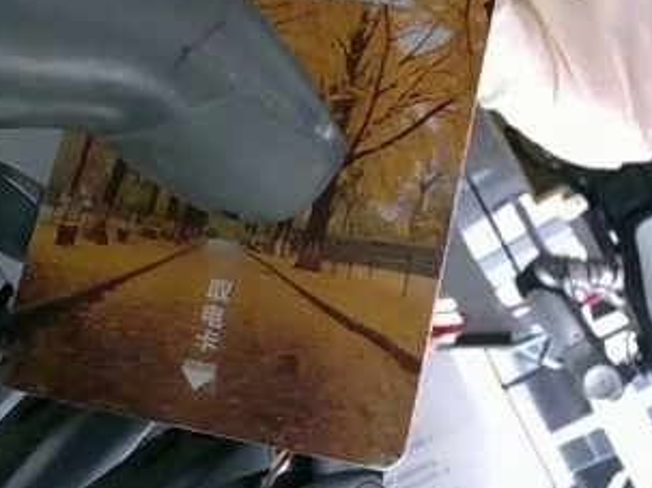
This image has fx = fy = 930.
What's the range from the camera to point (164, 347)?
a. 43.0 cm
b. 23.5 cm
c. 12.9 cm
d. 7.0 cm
c
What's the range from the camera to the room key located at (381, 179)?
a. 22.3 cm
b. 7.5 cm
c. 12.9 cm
c
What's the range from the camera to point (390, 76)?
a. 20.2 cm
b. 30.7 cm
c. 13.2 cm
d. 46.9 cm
c
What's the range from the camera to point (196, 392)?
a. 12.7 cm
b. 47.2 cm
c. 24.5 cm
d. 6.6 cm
a
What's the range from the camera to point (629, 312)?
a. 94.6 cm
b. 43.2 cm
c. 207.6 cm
c
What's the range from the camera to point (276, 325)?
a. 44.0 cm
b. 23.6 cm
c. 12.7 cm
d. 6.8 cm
c
